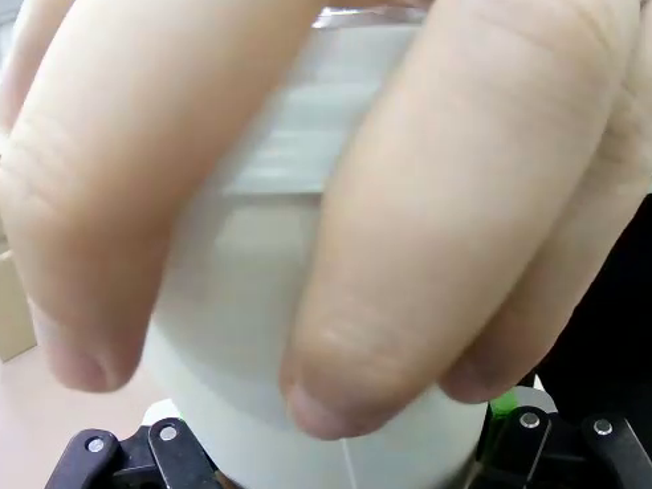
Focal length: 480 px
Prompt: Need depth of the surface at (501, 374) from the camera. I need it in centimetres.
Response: 6.7 cm

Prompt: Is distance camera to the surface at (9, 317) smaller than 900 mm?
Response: yes

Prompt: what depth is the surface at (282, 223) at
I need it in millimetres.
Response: 60 mm

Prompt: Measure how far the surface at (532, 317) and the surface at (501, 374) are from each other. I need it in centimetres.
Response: 1.1 cm

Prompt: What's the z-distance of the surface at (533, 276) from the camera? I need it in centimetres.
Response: 5.9 cm

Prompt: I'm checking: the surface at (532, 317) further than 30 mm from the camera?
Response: yes

